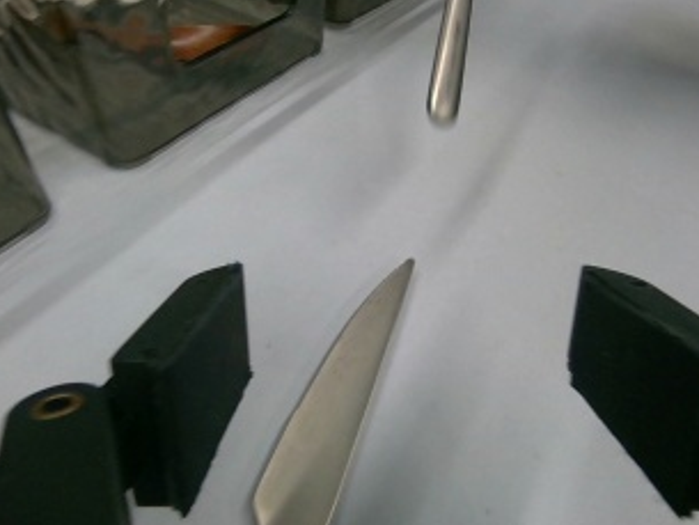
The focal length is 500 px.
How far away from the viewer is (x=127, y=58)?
18.2cm

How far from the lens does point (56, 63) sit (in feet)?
0.590

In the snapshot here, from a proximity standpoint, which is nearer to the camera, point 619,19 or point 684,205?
point 684,205

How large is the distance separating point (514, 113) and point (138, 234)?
20.2 cm

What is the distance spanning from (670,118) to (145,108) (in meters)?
0.285

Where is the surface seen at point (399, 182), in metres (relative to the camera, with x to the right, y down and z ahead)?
(0.023, -0.036, 0.222)

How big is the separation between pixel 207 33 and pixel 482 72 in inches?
6.28

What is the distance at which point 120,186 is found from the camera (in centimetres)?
20.2

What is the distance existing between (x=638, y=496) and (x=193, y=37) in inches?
10.35

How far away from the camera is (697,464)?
0.208 feet

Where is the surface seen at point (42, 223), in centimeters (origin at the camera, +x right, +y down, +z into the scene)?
(-11.2, -1.4, 18.4)

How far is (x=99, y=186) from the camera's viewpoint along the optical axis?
7.89 inches

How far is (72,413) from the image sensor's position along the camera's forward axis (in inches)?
2.53

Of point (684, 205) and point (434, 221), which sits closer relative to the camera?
point (434, 221)

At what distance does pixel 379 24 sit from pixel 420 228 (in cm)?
19.2

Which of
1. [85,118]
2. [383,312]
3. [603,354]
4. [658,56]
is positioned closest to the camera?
[603,354]

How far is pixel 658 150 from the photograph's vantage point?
0.260 metres

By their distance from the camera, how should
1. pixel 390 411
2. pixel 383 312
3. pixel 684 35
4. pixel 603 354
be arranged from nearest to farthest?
pixel 603 354 < pixel 390 411 < pixel 383 312 < pixel 684 35

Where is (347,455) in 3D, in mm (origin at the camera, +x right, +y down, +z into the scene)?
(-1, 53, 136)

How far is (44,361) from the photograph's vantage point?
0.149 metres

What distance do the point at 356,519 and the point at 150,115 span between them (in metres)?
0.168

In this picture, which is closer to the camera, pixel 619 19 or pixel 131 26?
pixel 131 26

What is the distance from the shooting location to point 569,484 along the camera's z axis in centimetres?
13.8
